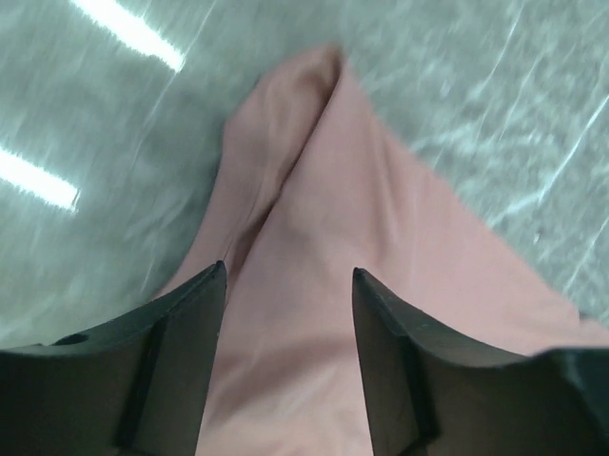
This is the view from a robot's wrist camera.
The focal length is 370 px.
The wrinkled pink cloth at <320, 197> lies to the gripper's right.
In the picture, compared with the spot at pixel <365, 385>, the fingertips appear higher.
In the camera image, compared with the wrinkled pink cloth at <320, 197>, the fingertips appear lower.
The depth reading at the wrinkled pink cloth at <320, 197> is 227 mm.
